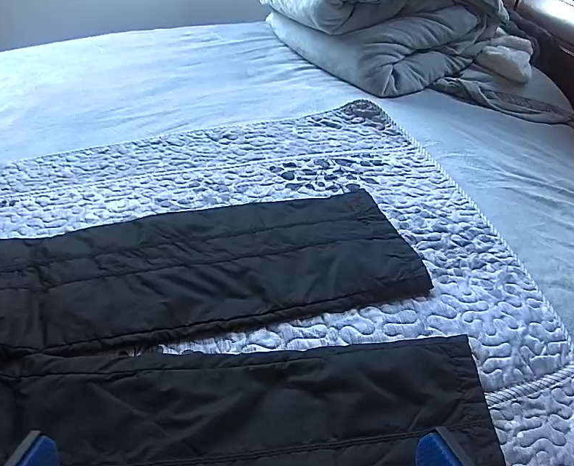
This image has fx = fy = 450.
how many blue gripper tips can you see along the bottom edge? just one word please two
Which one is closer to the lens, point 206,154 or point 435,68, in this image? point 206,154
Say the depth of point 336,373. (Unit: mm) roughly 408 mm
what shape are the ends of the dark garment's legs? they're cut off straight, so each leg ends in a flat edge like a long rectangle.
the depth at point 567,440? (Unit: mm) roughly 362 mm
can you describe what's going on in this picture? a dark garment is laid out flat on a quilted, patterned cover on top of a bed. the bed has a pale sheet, and some folded bedding is piled up toward the back. two blue tips poke in at the bottom edge, probably part of the gripper.
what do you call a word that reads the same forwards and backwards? it's called a palindrome, like "level".
What's the distance from my viewpoint to the folded grey duvet near 384,6? (Unit: mm) roughly 1036 mm
